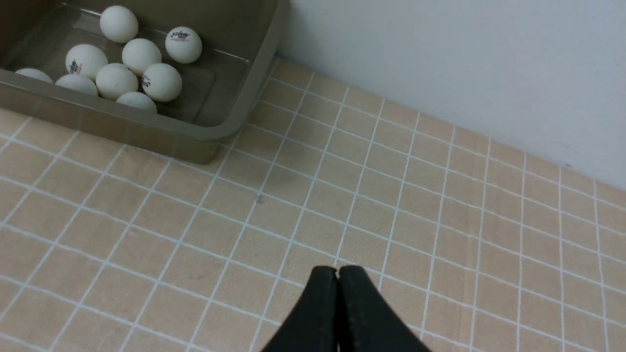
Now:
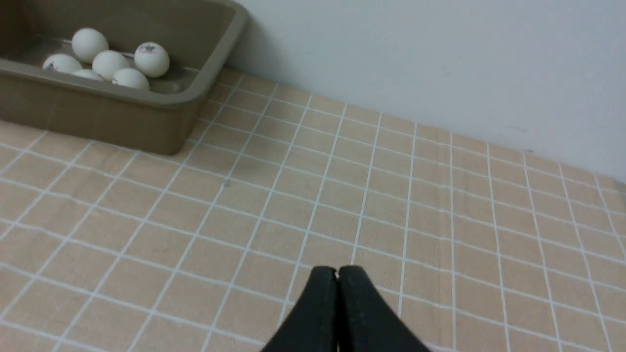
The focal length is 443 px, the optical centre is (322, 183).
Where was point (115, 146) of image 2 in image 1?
[147, 152]
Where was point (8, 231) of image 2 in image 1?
[49, 253]
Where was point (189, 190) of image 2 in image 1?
[222, 207]
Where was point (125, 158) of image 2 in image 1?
[158, 166]
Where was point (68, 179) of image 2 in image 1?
[103, 191]
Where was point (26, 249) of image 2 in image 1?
[68, 273]
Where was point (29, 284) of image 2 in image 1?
[74, 313]
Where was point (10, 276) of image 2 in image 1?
[55, 303]
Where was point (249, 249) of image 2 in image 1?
[280, 277]
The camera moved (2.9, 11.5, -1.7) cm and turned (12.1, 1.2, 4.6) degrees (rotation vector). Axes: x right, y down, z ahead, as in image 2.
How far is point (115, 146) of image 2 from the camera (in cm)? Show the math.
Same point in image 1: (147, 152)
Lens distortion: small
Without the rotation = (147, 152) rotated by (-12.1, -1.2, -4.6) degrees = (136, 261)
Shift in y = 261 - 146 = 115 px
Pixels from centre = 261 - 183 = 78 px
Depth = (focal length * move down - pixels from centre * move ahead) / shift = (443 * 11.5 - 78 * (-1.7)) / 115 = (5094.5 - (-132.6)) / 115 = 5227.1 / 115 = 45.5 cm
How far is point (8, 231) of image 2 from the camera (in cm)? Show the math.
Same point in image 1: (49, 253)
Lens distortion: small
Without the rotation = (49, 253) rotated by (-12.1, -1.2, -4.6) degrees = (29, 380)
Shift in y = 380 - 231 = 149 px
Pixels from centre = 380 - 183 = 197 px
Depth = (focal length * move down - pixels from centre * move ahead) / shift = (443 * 11.5 - 197 * (-1.7)) / 149 = (5094.5 - (-334.9)) / 149 = 5429.4 / 149 = 36.4 cm
